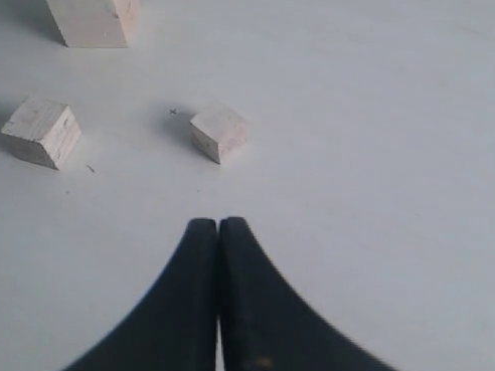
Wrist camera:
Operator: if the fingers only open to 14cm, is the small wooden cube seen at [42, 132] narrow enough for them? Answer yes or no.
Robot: yes
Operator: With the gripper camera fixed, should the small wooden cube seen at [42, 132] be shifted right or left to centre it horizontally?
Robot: right
